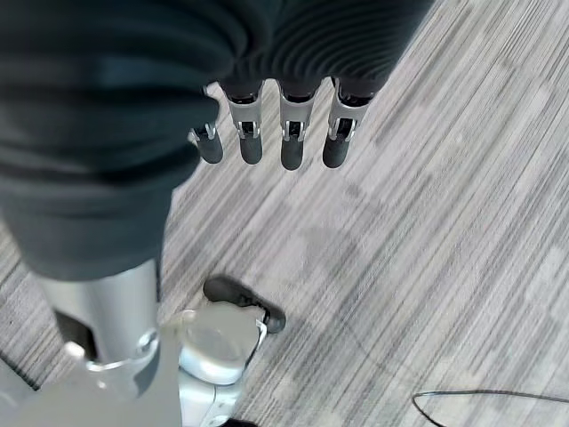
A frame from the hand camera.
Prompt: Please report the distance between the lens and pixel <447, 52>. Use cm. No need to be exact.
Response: It's 62cm away.

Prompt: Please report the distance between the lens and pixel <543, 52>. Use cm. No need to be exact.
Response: 60cm from the camera.

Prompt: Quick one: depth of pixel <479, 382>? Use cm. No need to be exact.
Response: I'd say 56cm.

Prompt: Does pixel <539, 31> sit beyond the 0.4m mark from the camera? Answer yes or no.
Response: yes

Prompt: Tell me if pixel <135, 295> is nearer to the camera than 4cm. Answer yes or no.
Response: no

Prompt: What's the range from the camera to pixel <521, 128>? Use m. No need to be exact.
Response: Looks like 0.59m.

